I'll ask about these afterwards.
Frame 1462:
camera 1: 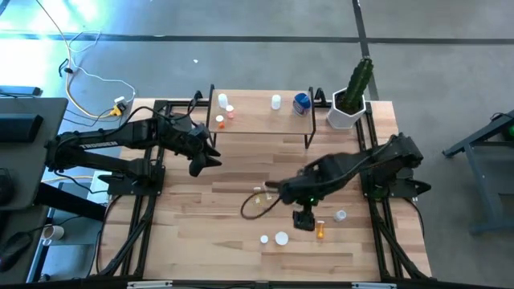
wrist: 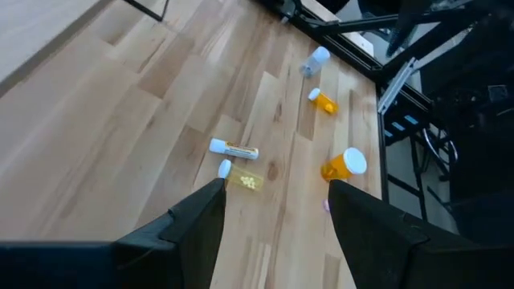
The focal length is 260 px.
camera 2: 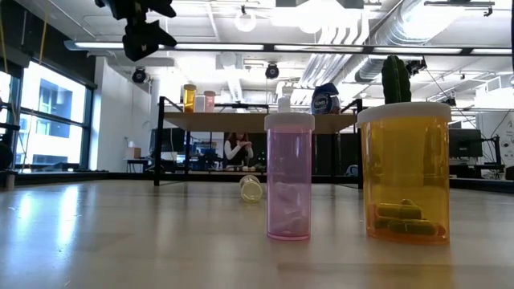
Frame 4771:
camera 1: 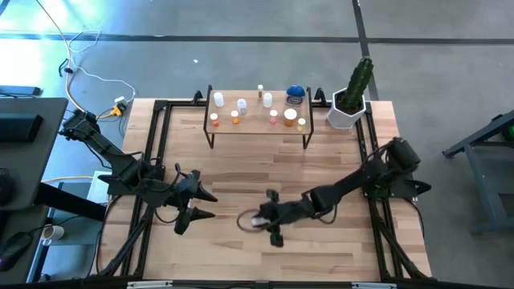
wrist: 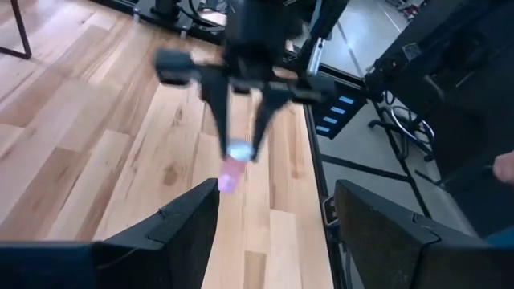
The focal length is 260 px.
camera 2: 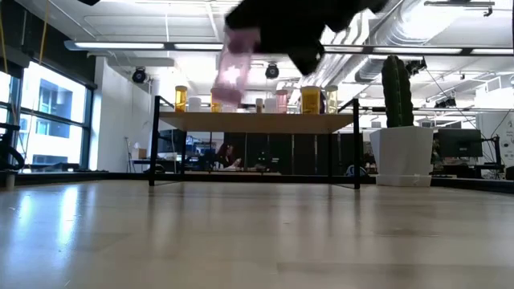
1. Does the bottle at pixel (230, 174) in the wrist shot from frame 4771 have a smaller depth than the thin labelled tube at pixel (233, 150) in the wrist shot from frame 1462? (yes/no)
Yes.
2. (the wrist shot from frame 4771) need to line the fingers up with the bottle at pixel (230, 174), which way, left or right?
Left.
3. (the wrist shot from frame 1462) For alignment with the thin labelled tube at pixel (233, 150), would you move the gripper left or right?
Left.
